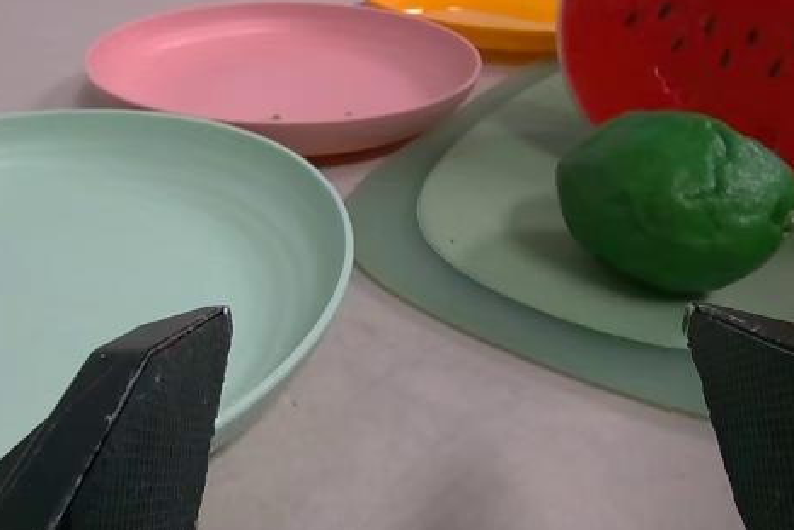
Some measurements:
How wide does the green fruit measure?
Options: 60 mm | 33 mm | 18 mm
60 mm
